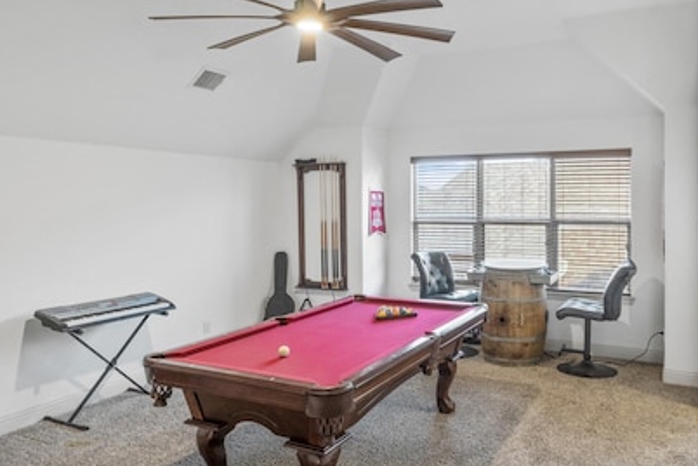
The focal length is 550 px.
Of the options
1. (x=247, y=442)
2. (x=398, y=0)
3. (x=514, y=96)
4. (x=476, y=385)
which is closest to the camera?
(x=398, y=0)

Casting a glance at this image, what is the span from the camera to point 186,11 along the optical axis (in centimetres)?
370

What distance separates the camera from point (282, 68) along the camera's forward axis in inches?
193

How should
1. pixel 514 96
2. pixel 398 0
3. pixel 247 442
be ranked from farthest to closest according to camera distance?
pixel 514 96 > pixel 247 442 > pixel 398 0

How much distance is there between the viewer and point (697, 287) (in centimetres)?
412

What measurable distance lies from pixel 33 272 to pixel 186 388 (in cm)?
207

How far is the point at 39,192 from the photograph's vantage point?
4.20m

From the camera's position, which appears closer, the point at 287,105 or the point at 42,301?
the point at 42,301

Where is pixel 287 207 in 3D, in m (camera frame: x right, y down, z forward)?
(-0.67, -0.29, 6.37)

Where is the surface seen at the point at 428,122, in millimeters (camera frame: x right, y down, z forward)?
(883, -1216, 5953)

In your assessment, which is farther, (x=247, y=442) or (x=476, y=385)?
(x=476, y=385)

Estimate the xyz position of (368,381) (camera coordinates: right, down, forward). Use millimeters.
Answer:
(101, 668, 2529)

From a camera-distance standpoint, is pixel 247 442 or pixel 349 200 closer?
pixel 247 442

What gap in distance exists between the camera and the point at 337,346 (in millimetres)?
3095

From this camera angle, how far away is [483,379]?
15.0ft

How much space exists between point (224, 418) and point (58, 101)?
249 centimetres

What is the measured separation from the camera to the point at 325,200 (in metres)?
6.10

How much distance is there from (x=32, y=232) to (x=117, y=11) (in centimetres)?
169

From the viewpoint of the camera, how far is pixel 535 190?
557cm

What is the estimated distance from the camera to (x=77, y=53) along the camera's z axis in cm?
367

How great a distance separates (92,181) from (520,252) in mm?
4022

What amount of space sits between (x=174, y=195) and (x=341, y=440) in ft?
10.9

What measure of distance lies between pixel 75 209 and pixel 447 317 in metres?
2.90
